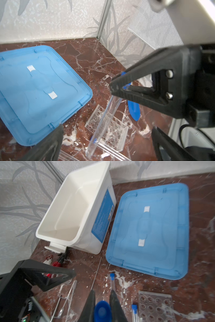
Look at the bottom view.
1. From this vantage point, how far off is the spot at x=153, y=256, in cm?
~31 centimetres
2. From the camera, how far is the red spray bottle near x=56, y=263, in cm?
~42 centimetres
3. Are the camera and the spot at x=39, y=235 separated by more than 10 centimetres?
yes
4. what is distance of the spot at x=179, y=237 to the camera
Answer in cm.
~30 centimetres
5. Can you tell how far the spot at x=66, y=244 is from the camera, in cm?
~24 centimetres
